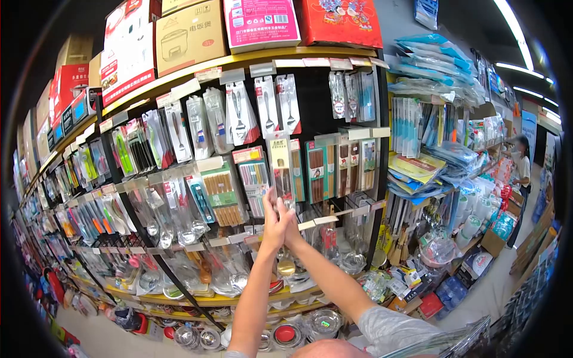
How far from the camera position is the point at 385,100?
612 mm

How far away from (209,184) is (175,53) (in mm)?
520

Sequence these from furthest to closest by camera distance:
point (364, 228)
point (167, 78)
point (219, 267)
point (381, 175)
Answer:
point (364, 228) → point (219, 267) → point (381, 175) → point (167, 78)

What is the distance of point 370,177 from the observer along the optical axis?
0.83 m

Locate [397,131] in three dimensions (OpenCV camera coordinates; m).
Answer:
(0.538, -0.233, 0.761)

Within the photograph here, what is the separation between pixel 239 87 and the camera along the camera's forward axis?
1.785 feet

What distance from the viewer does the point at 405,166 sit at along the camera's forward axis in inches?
27.71

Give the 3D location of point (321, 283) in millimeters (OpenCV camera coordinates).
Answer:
(85, 266, 408)

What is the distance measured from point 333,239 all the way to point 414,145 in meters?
0.67

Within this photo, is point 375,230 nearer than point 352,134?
No

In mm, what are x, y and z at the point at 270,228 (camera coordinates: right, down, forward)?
(-41, 116, 423)

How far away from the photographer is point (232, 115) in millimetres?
559

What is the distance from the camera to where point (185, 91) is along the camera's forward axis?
46.9cm

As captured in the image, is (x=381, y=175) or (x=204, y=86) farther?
(x=381, y=175)

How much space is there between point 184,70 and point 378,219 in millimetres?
1078

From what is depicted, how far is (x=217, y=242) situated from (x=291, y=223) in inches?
19.20

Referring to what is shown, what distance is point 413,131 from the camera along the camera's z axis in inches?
25.85

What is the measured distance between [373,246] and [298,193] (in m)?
0.56

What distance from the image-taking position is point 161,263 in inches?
28.92

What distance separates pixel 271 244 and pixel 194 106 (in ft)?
1.71

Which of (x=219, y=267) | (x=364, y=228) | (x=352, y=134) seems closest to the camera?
(x=352, y=134)

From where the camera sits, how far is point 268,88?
1.848 feet

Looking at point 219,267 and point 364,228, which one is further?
point 364,228
